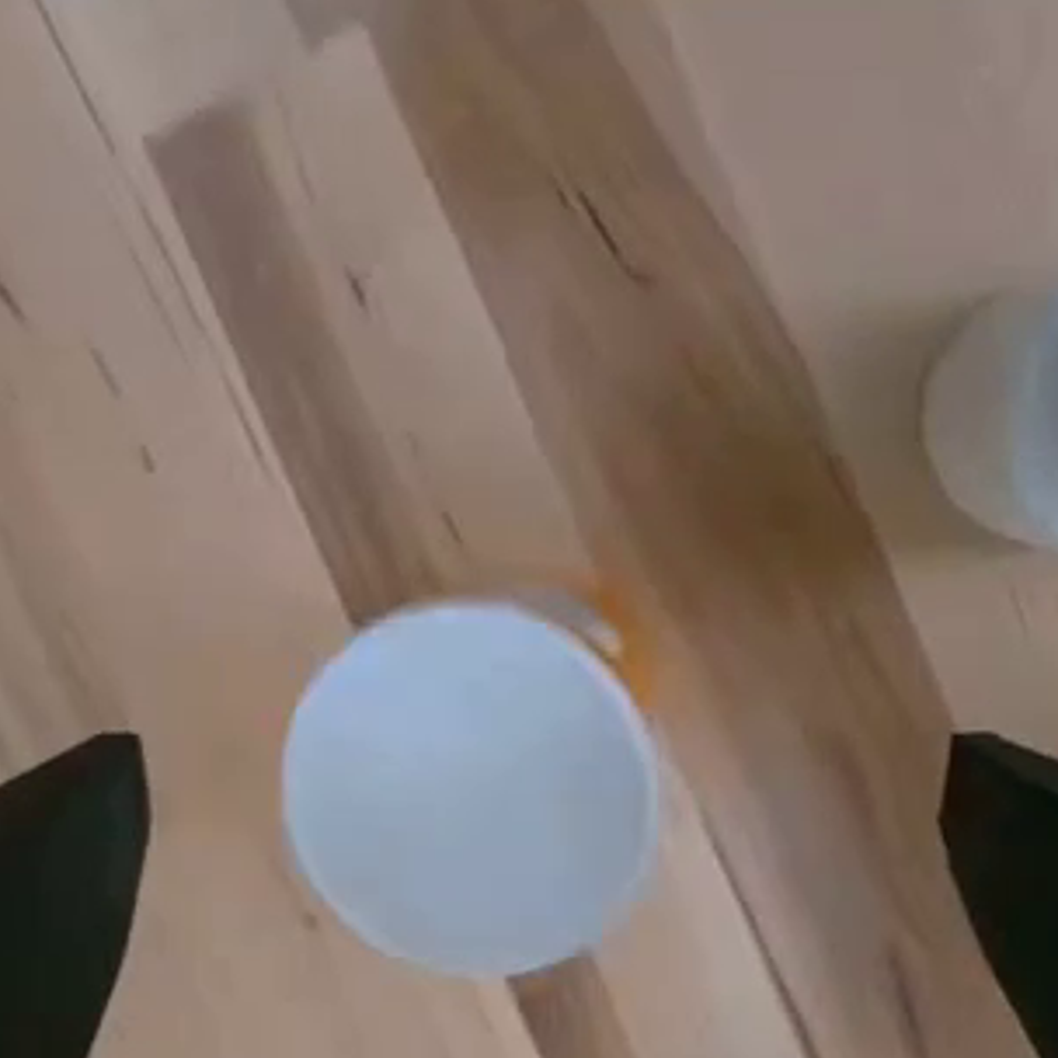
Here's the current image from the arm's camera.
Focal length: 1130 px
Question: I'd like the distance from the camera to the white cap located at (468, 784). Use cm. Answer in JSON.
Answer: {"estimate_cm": 13.3}

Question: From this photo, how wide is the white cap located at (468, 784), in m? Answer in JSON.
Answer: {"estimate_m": 0.046}

